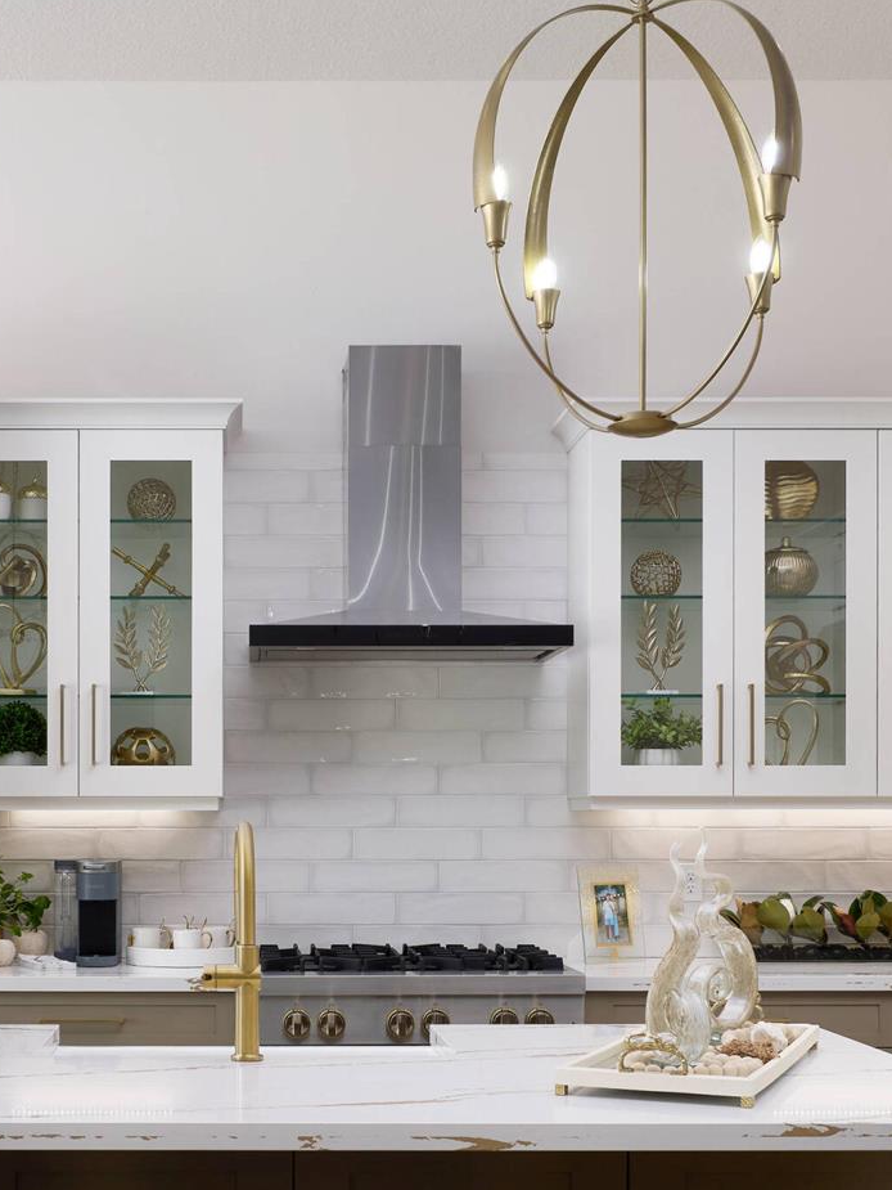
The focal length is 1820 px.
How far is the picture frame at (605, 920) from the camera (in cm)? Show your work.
Opposite edges: (607, 867), (612, 961)
True span ~ 27.9 cm
Apparent span = sqrt((612 - 607)**2 + (961 - 867)**2) = 94 px
Depth = focal length * true span / apparent span = 1820 * 27.9 / 94 = 540.2 cm
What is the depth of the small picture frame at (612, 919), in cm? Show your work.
Opposite edges: (607, 868), (611, 960)
True span ~ 27.4 cm
Apparent span = sqrt((611 - 607)**2 + (960 - 868)**2) = 92 px
Depth = focal length * true span / apparent span = 1820 * 27.4 / 92 = 542.0 cm
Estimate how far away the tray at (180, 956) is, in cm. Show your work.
Opposite edges: (125, 958), (235, 958)
True span ~ 32.6 cm
Apparent span = 235 - 125 = 110 px
Depth = focal length * true span / apparent span = 1820 * 32.6 / 110 = 539.4 cm
